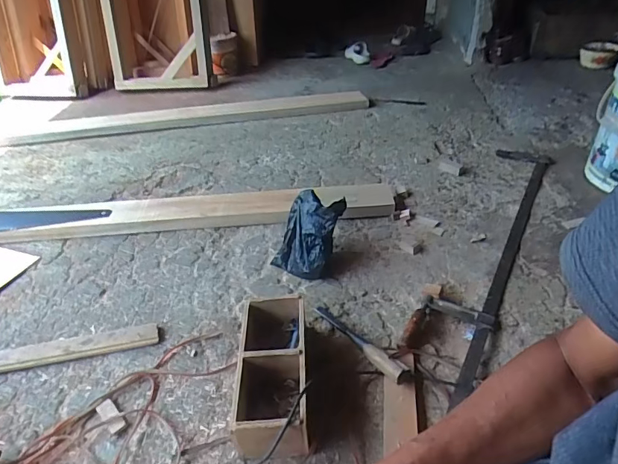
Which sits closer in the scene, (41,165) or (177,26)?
(41,165)

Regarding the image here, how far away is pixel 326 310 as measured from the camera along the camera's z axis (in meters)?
1.04

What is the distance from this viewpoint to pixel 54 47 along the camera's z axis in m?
2.21

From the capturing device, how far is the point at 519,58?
241.9 cm

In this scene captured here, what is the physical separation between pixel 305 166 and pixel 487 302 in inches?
32.14

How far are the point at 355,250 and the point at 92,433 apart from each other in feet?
2.42

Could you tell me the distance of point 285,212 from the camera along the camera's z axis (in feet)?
4.32

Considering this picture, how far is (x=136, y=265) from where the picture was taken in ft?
3.96

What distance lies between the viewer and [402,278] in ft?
3.73

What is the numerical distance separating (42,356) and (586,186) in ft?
5.06

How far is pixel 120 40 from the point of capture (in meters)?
2.26

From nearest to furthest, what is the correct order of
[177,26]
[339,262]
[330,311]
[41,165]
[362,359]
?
[362,359]
[330,311]
[339,262]
[41,165]
[177,26]

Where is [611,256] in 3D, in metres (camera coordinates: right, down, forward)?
(0.211, 0.017, 0.312)

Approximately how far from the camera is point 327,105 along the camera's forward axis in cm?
200.1

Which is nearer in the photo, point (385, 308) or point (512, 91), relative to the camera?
point (385, 308)

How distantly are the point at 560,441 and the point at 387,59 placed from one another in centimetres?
255.8

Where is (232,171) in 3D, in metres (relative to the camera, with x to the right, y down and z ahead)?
(-0.271, -0.212, 1.580)

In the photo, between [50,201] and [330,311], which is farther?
[50,201]

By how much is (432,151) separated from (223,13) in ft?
4.84

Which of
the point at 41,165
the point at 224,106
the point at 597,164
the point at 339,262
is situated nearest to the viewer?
the point at 339,262

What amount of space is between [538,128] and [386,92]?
69.4 cm

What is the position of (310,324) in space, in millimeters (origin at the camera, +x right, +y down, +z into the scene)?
(3, 210, 1021)

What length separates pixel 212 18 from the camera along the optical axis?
2.30 m
